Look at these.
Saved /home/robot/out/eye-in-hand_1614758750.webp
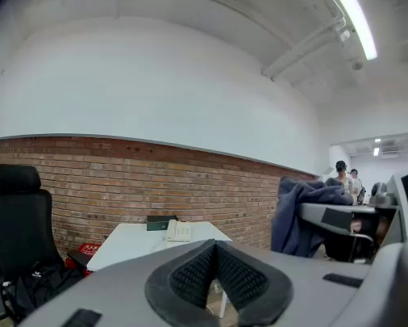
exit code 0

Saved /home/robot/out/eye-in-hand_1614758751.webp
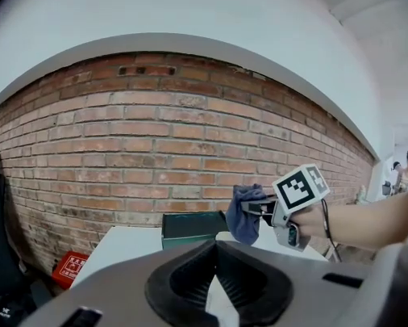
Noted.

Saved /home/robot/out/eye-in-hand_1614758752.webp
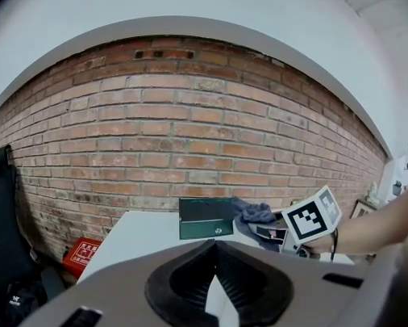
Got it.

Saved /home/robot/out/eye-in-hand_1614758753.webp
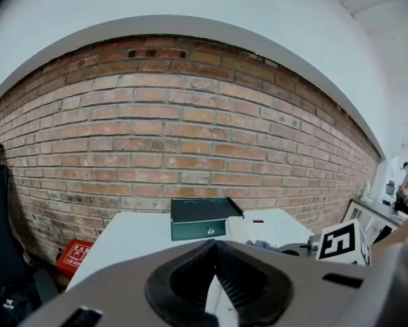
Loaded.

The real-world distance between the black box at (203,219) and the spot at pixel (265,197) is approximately 0.36 meters.
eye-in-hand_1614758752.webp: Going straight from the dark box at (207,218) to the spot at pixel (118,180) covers 0.39 meters.
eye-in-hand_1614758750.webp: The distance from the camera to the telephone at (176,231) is 0.74 meters.
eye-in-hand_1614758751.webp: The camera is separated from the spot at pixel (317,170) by 0.18 meters.
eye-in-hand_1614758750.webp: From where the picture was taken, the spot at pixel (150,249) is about 0.55 meters away.
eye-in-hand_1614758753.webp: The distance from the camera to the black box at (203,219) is 0.35 meters.
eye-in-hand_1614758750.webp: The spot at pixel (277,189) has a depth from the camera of 1.54 meters.
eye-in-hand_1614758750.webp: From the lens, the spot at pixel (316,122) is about 2.17 meters away.
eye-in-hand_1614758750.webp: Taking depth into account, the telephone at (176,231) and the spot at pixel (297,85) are 3.17 meters apart.
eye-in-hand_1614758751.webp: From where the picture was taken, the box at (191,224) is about 0.40 meters away.
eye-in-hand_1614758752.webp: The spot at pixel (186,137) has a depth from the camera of 0.45 meters.
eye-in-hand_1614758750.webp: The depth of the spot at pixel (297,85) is 1.92 meters.
